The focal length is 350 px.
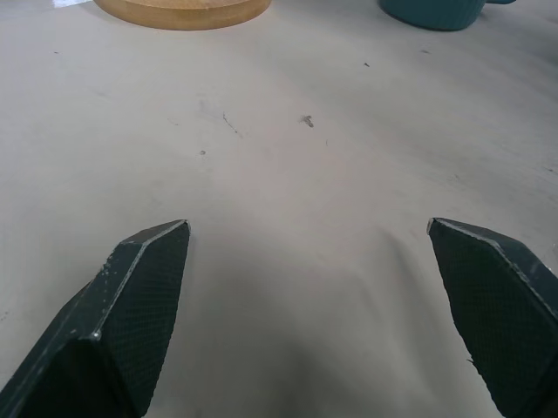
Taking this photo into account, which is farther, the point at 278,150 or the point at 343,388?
the point at 278,150

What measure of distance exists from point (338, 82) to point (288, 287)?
12.3 centimetres

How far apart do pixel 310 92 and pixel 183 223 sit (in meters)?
0.108

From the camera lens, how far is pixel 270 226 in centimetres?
11.9

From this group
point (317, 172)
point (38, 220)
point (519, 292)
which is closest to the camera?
point (519, 292)

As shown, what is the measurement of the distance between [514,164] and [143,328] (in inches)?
6.39

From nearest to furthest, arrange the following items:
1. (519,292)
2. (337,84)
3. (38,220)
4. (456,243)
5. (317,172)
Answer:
(519,292), (456,243), (38,220), (317,172), (337,84)

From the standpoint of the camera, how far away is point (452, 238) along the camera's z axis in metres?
0.088

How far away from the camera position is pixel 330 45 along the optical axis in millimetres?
209

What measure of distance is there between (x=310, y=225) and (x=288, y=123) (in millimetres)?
57

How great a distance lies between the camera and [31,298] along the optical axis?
0.096 metres

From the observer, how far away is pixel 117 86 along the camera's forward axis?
16.3 cm

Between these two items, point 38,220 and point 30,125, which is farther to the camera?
point 30,125

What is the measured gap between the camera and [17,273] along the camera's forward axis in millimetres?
100

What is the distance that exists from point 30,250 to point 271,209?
77mm

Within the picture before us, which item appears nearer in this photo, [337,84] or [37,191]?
[37,191]

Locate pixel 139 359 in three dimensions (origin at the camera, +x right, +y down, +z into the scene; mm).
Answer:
(-27, 30, 68)

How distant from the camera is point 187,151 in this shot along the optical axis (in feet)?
0.457

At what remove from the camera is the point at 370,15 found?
24.6 cm

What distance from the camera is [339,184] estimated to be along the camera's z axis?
0.135 metres

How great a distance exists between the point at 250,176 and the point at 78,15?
0.168 meters

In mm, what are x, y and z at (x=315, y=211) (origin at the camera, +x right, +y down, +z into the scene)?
(13, 0, 125)

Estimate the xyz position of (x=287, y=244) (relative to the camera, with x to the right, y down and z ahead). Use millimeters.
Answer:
(3, 11, 115)
